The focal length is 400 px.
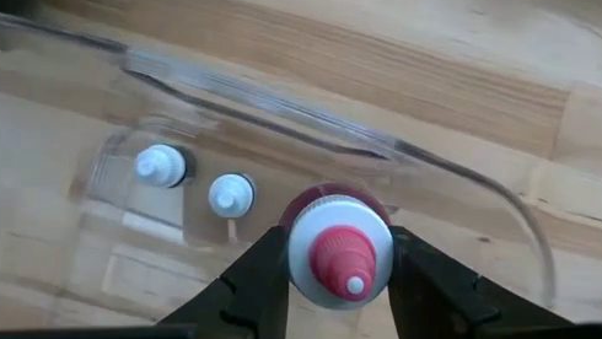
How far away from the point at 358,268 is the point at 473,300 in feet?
0.088

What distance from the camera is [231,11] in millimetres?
196

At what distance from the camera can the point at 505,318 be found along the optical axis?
59 millimetres

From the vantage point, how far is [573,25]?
0.673 ft

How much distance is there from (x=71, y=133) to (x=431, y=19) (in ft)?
0.614

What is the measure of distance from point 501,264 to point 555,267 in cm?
3.1

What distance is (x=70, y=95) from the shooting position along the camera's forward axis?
0.195 meters

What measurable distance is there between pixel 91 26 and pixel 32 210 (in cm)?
9.4

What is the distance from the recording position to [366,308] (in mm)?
208

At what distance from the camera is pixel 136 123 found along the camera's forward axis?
0.197 metres

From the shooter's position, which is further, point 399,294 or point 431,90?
point 431,90

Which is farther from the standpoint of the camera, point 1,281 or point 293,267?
point 1,281

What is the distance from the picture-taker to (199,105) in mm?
198

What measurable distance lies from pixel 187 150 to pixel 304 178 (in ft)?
0.195

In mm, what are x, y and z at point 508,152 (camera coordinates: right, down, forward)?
(108, -9, 207)

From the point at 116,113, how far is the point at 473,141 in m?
0.180

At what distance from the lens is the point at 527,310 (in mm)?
62

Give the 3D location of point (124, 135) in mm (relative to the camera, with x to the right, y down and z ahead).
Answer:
(-86, -17, 197)

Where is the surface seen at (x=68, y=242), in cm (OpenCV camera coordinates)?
(-11.5, 3.6, 19.7)

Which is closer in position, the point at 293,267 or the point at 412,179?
the point at 293,267

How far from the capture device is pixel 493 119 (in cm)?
20.6
